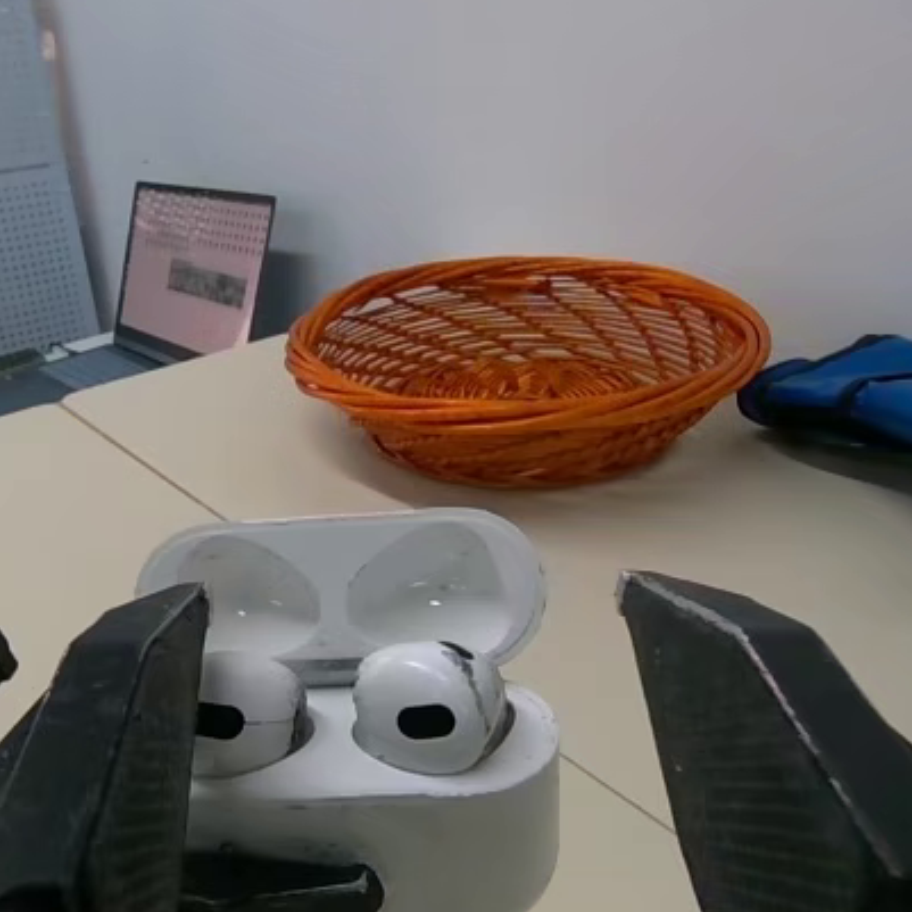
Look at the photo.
Could a parallel gripper set to 9.4mm close around the white plastic earbud at pixel (428,699)?
=> No.
Depth reading at the earbud case at pixel (308,594), in millimetres? No need to be exact.
=> Approx. 139mm.
